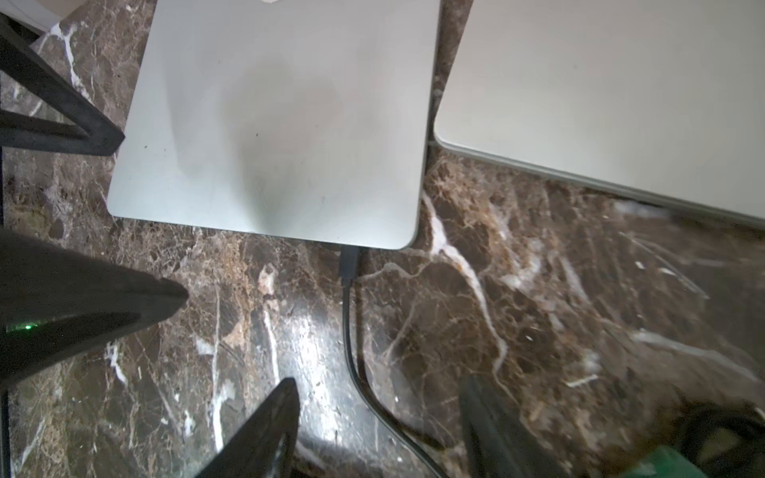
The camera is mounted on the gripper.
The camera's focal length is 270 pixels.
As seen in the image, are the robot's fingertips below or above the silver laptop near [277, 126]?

below

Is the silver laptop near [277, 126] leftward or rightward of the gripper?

left

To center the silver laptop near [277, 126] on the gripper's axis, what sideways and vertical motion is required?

6.1 cm to the left; 7.2 cm up

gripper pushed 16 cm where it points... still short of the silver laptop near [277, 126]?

no

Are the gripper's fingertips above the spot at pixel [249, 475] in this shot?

yes

